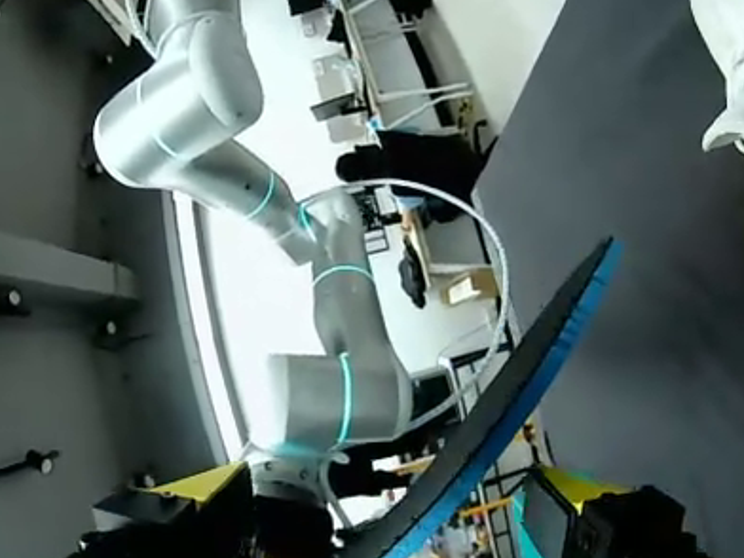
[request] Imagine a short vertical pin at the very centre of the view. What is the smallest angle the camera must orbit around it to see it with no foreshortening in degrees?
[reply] About 0 degrees
